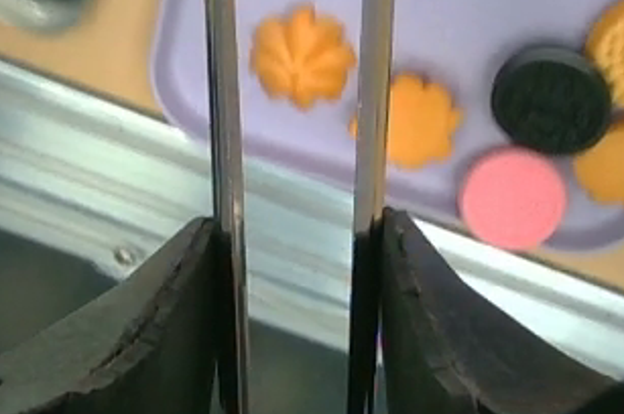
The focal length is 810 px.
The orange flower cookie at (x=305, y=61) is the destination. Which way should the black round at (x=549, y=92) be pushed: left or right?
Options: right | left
left
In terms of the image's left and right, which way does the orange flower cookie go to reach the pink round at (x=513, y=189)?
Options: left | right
right
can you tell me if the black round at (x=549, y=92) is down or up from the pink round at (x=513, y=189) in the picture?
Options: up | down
up
